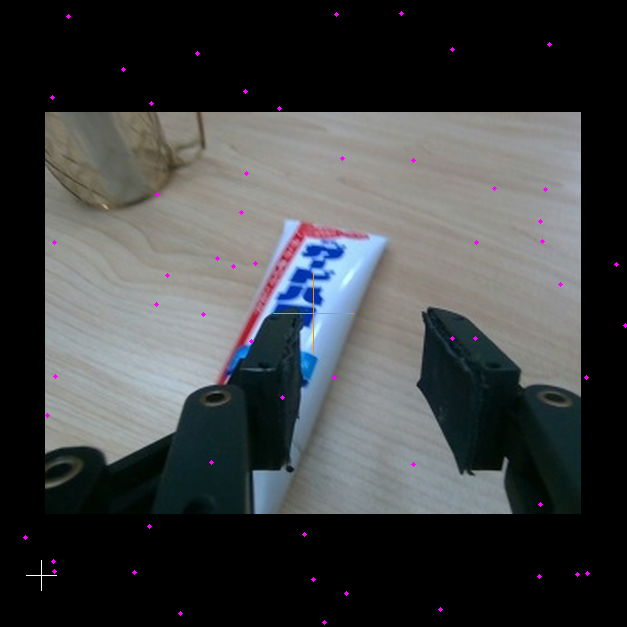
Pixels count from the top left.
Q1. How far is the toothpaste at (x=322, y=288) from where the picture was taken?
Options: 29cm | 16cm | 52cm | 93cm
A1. 16cm

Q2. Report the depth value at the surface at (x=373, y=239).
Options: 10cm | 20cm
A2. 20cm

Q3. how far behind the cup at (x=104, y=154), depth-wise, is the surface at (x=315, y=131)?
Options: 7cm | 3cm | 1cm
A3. 7cm

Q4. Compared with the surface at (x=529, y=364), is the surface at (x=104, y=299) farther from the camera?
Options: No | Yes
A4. Yes

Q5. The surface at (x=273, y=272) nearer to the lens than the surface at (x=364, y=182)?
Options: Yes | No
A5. Yes

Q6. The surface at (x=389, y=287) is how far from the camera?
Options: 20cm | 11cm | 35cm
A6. 20cm

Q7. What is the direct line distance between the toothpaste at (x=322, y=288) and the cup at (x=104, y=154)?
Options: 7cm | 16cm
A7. 16cm

